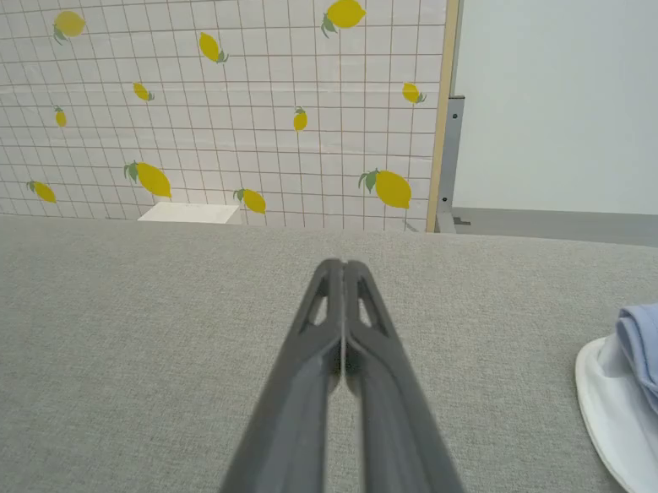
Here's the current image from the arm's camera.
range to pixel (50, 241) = 0.459m
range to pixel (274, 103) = 0.884m
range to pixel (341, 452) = 0.229m
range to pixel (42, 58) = 0.917m
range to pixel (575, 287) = 0.360m
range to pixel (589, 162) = 0.994m
